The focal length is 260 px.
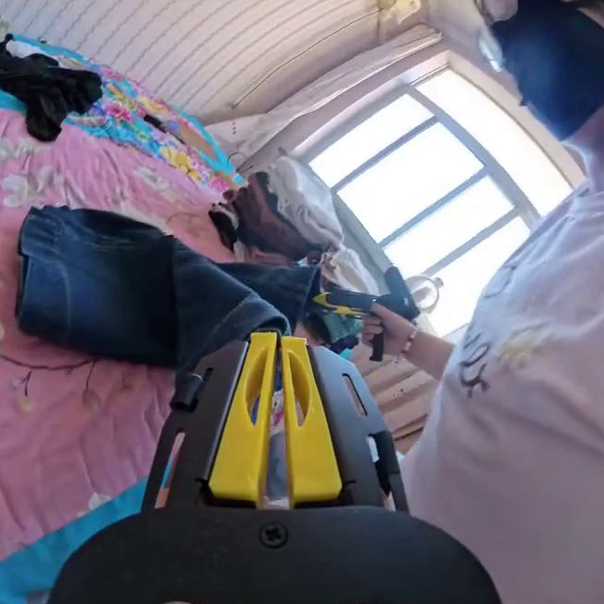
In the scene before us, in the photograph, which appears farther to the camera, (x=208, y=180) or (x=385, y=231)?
(x=385, y=231)

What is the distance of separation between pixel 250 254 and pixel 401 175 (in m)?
1.663

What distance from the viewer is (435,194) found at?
5.746 ft

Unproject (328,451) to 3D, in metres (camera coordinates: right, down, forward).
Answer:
(0.008, 0.043, 0.066)

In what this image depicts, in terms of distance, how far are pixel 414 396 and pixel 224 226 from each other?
1.507 meters

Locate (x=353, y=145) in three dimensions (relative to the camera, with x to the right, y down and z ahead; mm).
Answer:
(439, -1321, 1963)

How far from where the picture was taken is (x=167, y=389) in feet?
0.997

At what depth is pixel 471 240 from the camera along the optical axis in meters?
1.646

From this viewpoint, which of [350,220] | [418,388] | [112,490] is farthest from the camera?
[350,220]

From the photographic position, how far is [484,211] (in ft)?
5.289

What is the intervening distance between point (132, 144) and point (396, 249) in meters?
1.752

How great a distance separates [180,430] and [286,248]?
77.7 centimetres

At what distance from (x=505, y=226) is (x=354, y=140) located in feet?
4.494

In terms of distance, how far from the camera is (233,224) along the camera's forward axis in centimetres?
76.6

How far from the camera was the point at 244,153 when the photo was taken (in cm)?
190.1

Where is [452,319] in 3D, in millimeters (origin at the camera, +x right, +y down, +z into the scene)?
(1084, 99, 1695)

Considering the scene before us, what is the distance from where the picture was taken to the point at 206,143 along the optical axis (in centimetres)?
135.4

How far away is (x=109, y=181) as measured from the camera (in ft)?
1.452

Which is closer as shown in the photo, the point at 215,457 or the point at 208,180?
the point at 215,457

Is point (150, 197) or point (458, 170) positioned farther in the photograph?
point (458, 170)

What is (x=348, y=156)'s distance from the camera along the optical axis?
6.517ft

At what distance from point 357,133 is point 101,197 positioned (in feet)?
7.019

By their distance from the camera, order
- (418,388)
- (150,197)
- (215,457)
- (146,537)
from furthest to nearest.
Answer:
(418,388)
(150,197)
(215,457)
(146,537)
